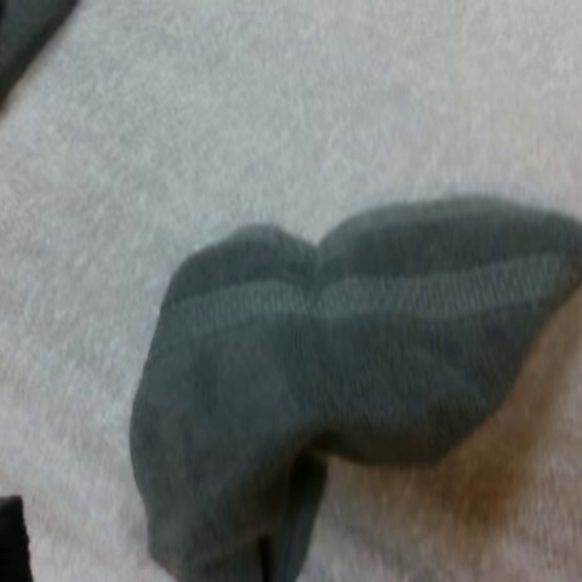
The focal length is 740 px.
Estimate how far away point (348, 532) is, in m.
0.370
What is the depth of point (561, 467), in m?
0.366
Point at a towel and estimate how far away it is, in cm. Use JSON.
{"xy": [365, 346], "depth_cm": 32.3}
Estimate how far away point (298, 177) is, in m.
0.408
